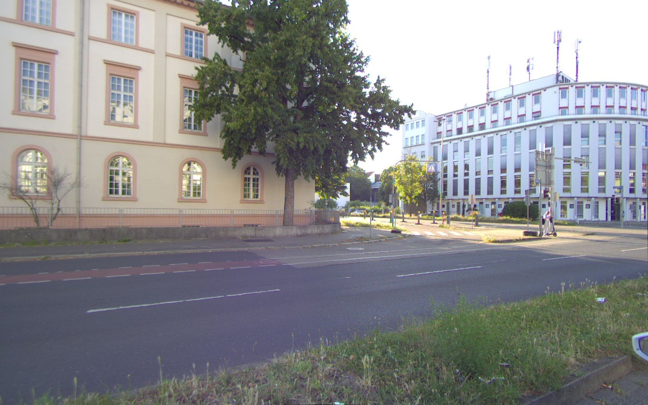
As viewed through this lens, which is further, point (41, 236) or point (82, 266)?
point (41, 236)

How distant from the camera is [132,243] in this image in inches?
511

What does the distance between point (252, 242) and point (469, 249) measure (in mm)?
8891

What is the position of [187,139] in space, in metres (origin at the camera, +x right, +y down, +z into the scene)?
(-8.01, -3.63, 19.16)

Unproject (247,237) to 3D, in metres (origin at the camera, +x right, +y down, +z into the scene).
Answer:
(-3.79, 1.49, 15.95)

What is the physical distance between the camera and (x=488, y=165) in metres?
68.2

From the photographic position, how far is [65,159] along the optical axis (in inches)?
644

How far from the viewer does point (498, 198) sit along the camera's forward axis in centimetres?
6160

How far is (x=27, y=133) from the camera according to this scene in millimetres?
15645

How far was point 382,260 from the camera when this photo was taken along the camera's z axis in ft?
32.0

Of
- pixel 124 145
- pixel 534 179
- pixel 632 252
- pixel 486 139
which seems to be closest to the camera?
pixel 632 252

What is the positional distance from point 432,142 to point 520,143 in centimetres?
1809

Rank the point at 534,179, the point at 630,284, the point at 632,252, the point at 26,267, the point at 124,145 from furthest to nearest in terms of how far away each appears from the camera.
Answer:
the point at 534,179, the point at 124,145, the point at 632,252, the point at 26,267, the point at 630,284

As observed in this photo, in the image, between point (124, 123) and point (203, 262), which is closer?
point (203, 262)

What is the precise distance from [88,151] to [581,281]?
20377mm

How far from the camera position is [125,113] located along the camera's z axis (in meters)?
17.8

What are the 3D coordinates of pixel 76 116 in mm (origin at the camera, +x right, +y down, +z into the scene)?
(-12378, -4209, 16449)

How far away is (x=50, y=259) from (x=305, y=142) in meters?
10.3

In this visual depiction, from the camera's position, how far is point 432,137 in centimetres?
7211

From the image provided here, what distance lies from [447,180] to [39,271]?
6915 centimetres

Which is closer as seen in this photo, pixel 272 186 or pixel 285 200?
pixel 285 200

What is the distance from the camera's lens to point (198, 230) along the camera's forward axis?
15.5 metres

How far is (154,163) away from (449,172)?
61171 millimetres
